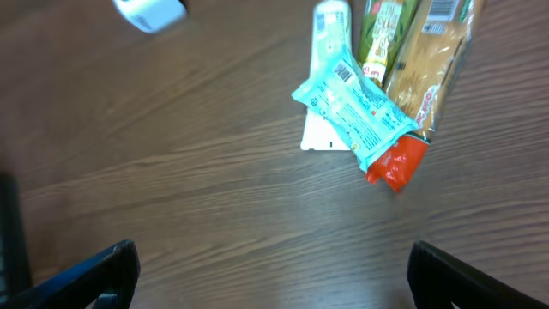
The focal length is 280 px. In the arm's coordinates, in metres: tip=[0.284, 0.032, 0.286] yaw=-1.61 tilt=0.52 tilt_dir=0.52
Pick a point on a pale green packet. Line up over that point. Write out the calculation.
Pale green packet: at (340, 94)
Where the gripper would land: (336, 181)
Offset right in the picture ~ 0.008 m
Offset up in the picture ~ 0.104 m
Picture right, in the arm's axes = (cos(yaw), sin(yaw)) = (cos(-1.61), sin(-1.61)) = (-0.039, -0.999)
Picture up, in the arm's axes = (-sin(yaw), cos(yaw)) = (0.999, -0.039)
Move = offset right * picture right + offset up * picture up = 0.008 * (-0.039, -0.999) + 0.104 * (0.999, -0.039) = (0.104, -0.012) m
Goal = tip + move = (0.284, 0.032) + (0.104, -0.012) = (0.388, 0.020) m
Length of the move = sqrt(0.104**2 + (-0.012)**2) = 0.105 m
Lined up to begin with (within 0.02 m)? 0.105 >= 0.02, so no
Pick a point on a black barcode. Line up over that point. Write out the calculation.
Black barcode: at (341, 72)
Where the gripper would land: (336, 181)
Offset right in the picture ~ 0.010 m
Offset up in the picture ~ 0.129 m
Picture right, in the arm's axes = (cos(yaw), sin(yaw)) = (cos(-1.61), sin(-1.61)) = (-0.039, -0.999)
Picture up, in the arm's axes = (-sin(yaw), cos(yaw)) = (0.999, -0.039)
Move = offset right * picture right + offset up * picture up = 0.010 * (-0.039, -0.999) + 0.129 * (0.999, -0.039) = (0.128, -0.015) m
Goal = tip + move = (0.284, 0.032) + (0.128, -0.015) = (0.412, 0.017) m
Length of the move = sqrt(0.128**2 + (-0.015)**2) = 0.129 m
Lined up to begin with (within 0.02 m)? 0.129 >= 0.02, so no
